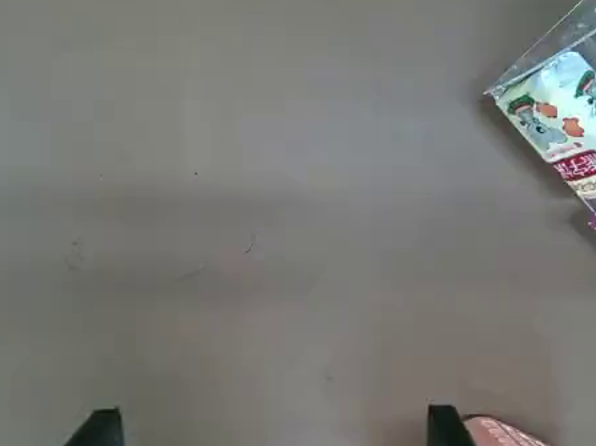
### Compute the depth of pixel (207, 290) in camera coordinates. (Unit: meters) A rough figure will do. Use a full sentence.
Looking through the camera, pixel (207, 290) is about 0.58 meters away.

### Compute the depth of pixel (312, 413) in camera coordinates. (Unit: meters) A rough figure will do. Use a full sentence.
Looking through the camera, pixel (312, 413) is about 0.59 meters away.

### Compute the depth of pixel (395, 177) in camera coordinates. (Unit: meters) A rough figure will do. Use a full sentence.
Looking through the camera, pixel (395, 177) is about 0.57 meters away.

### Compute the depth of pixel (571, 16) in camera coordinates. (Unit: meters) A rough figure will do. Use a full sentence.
Looking through the camera, pixel (571, 16) is about 0.52 meters away.

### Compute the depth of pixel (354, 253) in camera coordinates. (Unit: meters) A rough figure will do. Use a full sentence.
Looking through the camera, pixel (354, 253) is about 0.57 meters away.

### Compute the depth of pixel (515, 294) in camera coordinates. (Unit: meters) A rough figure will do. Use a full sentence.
Looking through the camera, pixel (515, 294) is about 0.58 meters away.

